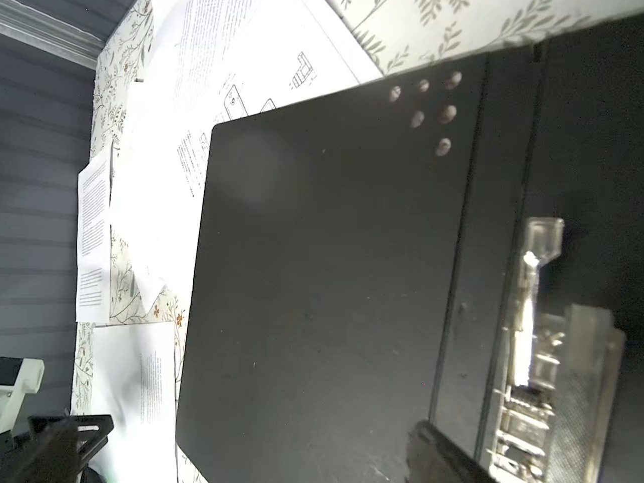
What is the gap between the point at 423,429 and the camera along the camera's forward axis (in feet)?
0.326

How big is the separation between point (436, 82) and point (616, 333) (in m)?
0.124

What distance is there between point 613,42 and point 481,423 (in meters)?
0.147

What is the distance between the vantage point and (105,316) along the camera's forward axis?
485 millimetres

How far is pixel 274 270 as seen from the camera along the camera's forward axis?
249mm

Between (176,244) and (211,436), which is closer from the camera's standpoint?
(211,436)

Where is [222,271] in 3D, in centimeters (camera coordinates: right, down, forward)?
(-9.0, 2.5, 28.9)

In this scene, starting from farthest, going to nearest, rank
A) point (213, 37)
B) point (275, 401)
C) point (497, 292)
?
point (213, 37) → point (275, 401) → point (497, 292)

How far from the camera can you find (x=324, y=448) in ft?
0.690

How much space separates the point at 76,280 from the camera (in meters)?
0.629

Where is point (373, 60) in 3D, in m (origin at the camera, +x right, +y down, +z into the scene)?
(0.028, -0.101, 0.217)

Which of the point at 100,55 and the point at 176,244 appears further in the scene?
the point at 100,55

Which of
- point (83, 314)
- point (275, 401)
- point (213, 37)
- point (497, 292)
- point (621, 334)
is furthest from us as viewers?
point (83, 314)

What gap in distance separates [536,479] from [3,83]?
86.3 cm

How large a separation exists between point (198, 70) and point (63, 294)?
56.2 centimetres

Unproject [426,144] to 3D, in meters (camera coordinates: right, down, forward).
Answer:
(0.050, -0.046, 0.191)

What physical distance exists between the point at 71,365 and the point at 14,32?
0.641m

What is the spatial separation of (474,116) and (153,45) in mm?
438

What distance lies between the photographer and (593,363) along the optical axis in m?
0.147

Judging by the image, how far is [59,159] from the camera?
602 millimetres

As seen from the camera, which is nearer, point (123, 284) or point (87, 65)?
point (123, 284)

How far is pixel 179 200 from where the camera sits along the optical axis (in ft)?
1.158

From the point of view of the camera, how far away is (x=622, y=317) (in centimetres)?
14.5
